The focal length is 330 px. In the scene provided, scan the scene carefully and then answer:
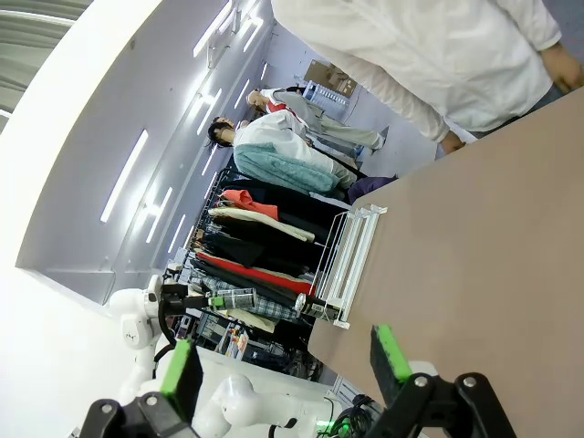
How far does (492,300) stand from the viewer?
450 mm

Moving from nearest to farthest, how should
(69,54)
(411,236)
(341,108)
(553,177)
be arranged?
(553,177) < (411,236) < (69,54) < (341,108)

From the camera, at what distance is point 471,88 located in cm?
53.1

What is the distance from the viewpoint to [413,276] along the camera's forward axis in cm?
69.3

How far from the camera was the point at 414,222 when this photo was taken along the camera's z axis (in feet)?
2.525

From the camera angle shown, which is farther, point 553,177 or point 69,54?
point 69,54

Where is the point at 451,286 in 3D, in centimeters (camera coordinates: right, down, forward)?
(29.6, 11.5, 56.1)

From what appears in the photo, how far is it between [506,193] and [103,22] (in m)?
2.297

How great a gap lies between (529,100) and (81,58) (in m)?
2.166

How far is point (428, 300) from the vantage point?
2.001 ft

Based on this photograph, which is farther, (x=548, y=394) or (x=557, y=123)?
(x=557, y=123)

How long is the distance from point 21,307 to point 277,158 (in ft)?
4.590

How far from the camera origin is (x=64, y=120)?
4.967 ft

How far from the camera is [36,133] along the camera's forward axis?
1.422m

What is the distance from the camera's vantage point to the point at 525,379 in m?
0.328

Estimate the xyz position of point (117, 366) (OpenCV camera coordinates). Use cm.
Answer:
(-67.2, 54.0, 106.3)

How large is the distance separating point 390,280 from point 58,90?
1.974 metres

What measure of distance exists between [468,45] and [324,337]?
904 millimetres

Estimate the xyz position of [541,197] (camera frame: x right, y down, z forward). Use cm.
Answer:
(38.9, -4.4, 41.1)

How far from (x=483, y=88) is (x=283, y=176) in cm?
123.9

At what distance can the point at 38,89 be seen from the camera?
1400 millimetres

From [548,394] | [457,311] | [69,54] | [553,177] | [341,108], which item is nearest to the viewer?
[548,394]

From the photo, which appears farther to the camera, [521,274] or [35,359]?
[35,359]
